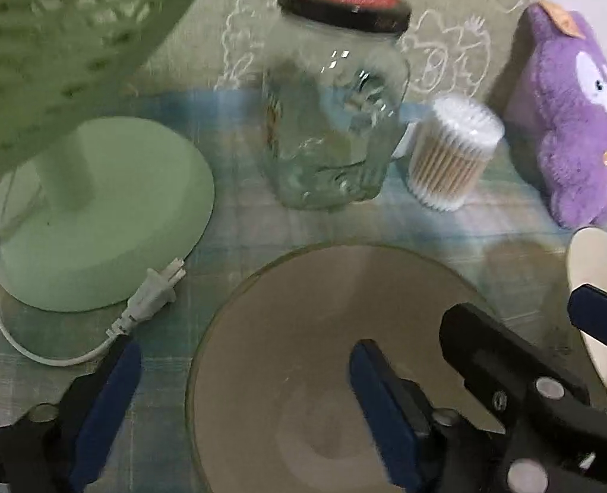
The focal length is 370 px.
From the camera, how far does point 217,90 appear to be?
0.300m

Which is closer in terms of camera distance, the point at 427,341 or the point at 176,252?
the point at 427,341

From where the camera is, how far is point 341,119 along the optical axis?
0.575 ft

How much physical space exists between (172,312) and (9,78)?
0.152 m

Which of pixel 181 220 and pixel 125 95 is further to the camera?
pixel 125 95

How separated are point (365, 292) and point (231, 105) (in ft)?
0.739

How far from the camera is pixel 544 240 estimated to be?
269mm

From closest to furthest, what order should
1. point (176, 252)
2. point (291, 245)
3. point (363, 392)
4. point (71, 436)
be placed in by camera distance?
point (71, 436) → point (363, 392) → point (176, 252) → point (291, 245)

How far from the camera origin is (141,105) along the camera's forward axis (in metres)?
0.280

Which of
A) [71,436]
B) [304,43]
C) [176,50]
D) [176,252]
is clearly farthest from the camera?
[176,50]

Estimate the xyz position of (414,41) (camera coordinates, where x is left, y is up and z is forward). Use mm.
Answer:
(-109, 184, 287)

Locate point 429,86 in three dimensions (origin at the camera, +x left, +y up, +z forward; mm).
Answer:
(-133, 158, 329)

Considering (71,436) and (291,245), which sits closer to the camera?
(71,436)

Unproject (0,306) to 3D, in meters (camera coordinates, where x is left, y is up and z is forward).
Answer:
(0.180, -0.038, 0.162)

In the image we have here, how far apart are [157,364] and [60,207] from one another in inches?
4.53

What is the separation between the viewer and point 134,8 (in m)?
0.071

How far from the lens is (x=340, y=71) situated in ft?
0.530

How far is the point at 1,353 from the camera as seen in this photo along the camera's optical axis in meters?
0.149

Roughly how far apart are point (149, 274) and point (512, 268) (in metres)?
0.247

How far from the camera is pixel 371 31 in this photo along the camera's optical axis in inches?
5.79

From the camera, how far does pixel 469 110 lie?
0.745 ft

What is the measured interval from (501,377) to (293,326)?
0.264 ft

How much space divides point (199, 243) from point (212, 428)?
0.135m
